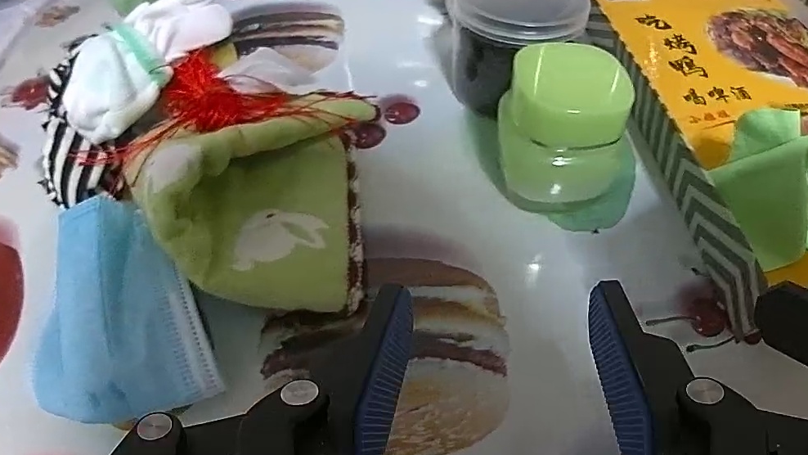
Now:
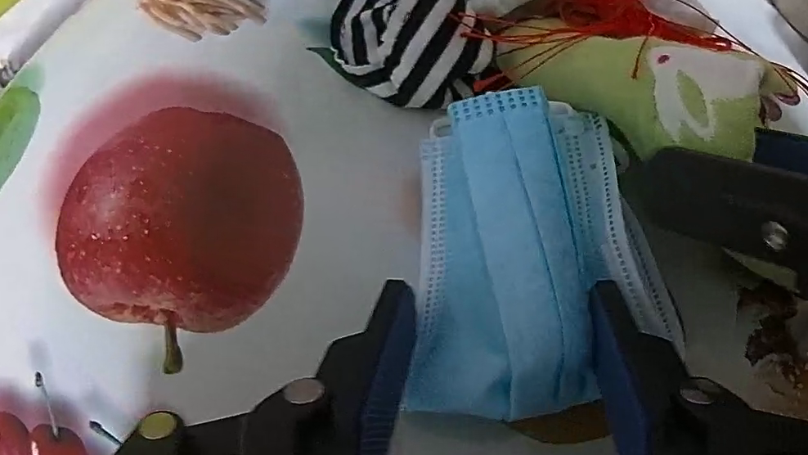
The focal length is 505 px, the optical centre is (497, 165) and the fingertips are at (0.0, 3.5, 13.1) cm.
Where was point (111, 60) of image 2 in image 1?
out of view
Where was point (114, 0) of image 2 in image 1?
out of view
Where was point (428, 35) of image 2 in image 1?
[60, 170]
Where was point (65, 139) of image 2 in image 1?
out of view
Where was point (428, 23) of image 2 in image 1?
[58, 161]
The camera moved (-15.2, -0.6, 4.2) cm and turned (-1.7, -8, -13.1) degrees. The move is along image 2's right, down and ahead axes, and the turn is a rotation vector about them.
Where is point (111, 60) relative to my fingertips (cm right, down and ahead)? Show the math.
Same point in image 1: out of view, so can't triangulate
Estimated depth ~ 15.7 cm
Right of the camera ~ -15.6 cm
Down from the camera ~ -4.3 cm
From the fingertips = (right, down, depth) - fingertips = (-15.6, -4.3, 15.7) - (0.0, 3.5, 13.1) = (-15.6, -7.8, 2.6) cm
Between the fingers? no
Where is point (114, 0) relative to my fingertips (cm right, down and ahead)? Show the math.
Same point in image 1: out of view, so can't triangulate
Estimated depth ~ 18.1 cm
Right of the camera ~ -18.4 cm
Down from the camera ~ -7.9 cm
From the fingertips = (right, down, depth) - fingertips = (-18.4, -7.9, 18.1) - (0.0, 3.5, 13.1) = (-18.4, -11.4, 5.0) cm
Between the fingers? no
